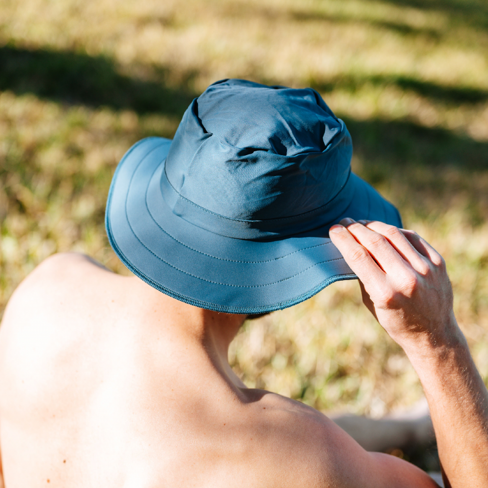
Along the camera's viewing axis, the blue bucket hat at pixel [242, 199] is 69.7 centimeters out.
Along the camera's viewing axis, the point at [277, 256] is 72.5 centimeters out.
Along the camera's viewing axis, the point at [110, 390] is 69.1 centimeters out.
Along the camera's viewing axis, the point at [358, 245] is 70.0 centimeters out.
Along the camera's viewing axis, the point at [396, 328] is 70.7 centimeters out.
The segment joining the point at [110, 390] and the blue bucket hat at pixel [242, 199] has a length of 23.2 centimeters.
